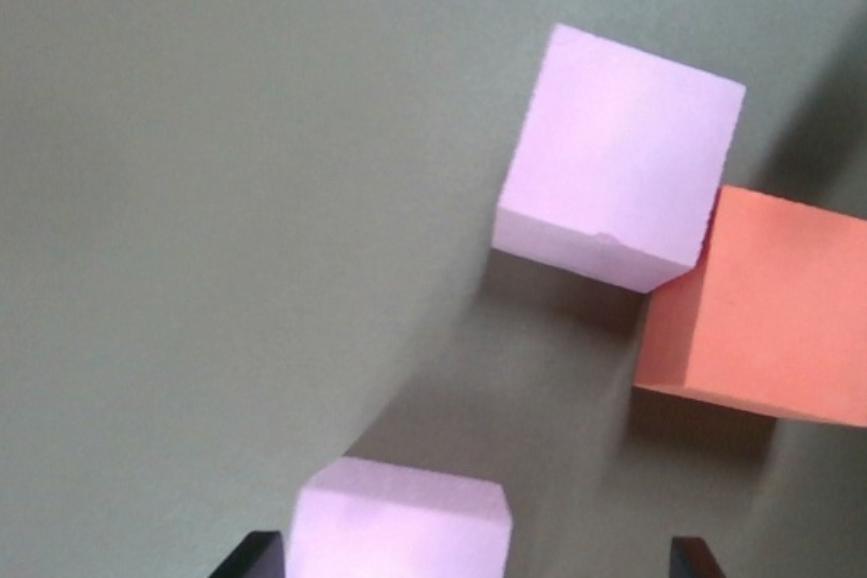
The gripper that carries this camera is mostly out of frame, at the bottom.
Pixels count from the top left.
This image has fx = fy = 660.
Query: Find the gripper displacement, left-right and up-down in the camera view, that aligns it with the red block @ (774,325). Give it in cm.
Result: Right: 8.6 cm, up: 5.9 cm.
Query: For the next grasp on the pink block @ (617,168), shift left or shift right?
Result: Right.
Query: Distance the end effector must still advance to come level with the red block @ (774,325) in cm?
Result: About 3.5 cm.
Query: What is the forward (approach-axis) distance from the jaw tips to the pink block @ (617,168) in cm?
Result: About 3.9 cm.
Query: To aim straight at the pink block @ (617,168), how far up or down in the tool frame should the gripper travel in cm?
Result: Up: 10.5 cm.
